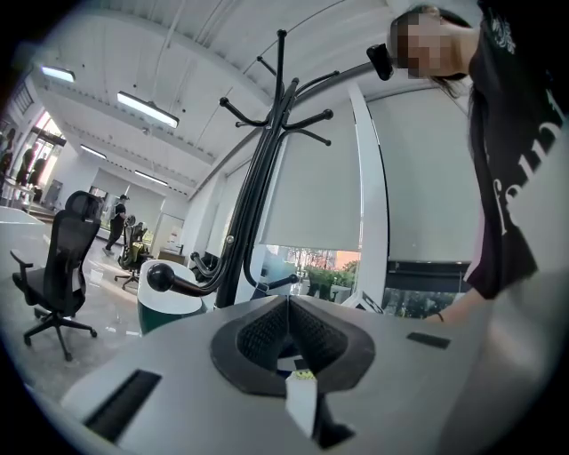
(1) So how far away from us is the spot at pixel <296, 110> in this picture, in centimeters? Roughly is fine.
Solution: The depth is 128 centimeters.
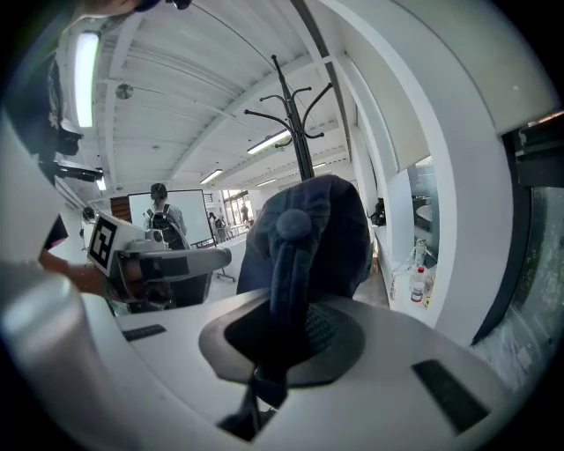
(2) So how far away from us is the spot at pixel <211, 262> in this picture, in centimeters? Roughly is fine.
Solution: The depth is 14 centimeters.
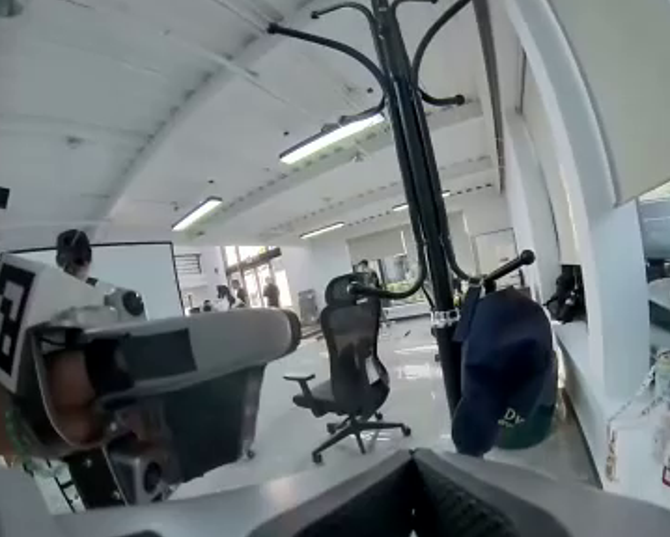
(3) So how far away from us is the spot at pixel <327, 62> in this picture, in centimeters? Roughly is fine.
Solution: The depth is 218 centimeters.
